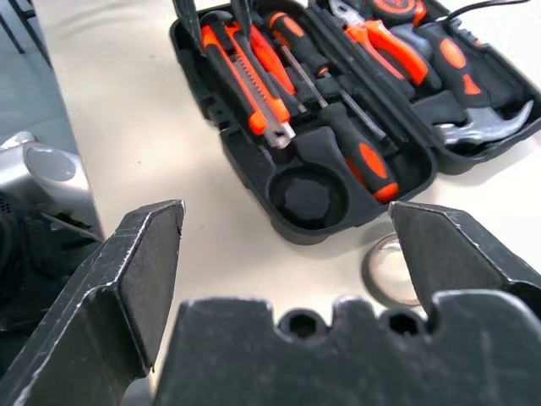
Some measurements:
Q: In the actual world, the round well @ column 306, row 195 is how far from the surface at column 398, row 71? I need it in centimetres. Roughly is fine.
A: around 16 centimeters
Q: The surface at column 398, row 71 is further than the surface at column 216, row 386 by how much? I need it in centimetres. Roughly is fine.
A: around 26 centimeters
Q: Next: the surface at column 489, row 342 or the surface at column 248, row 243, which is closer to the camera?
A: the surface at column 489, row 342
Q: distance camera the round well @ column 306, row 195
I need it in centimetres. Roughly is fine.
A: around 23 centimeters
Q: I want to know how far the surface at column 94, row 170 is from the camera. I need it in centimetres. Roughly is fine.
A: around 24 centimeters
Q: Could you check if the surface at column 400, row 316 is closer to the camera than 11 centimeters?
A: yes
